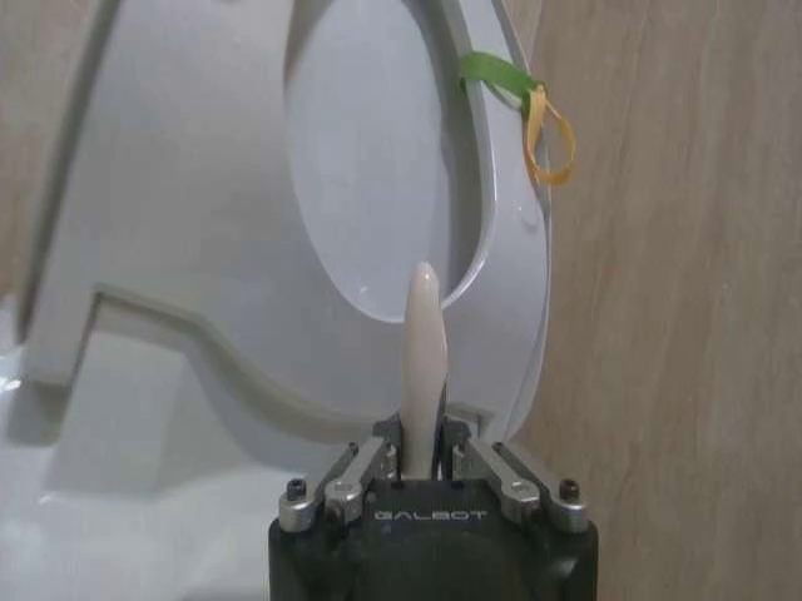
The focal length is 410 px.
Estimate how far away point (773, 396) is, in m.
0.476
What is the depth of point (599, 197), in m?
0.724
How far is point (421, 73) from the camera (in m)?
0.412
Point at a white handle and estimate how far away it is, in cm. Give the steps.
Position in the image: (425, 358)
Edge pixels: (403, 370), (448, 373)
Span in pixels = sqrt((448 - 403)^2 + (373 - 370)^2) = 45 px
True span: about 2.1 cm
Distance from the camera = focal length * true span / span in pixels = 410 * 2.1 / 45 = 19.1 cm
